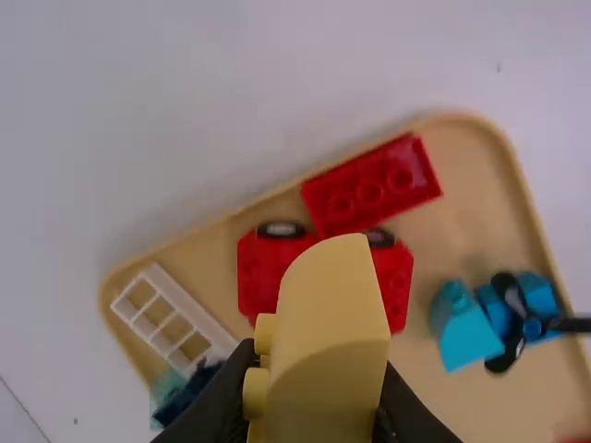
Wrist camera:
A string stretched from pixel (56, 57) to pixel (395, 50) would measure 20 centimetres.
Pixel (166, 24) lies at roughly 20 centimetres from the camera.
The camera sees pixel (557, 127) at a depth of 18 centimetres.
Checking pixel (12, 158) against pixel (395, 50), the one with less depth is pixel (395, 50).
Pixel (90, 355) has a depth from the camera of 28 centimetres.
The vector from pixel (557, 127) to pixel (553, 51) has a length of 4 centimetres.
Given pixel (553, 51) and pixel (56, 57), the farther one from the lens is pixel (56, 57).
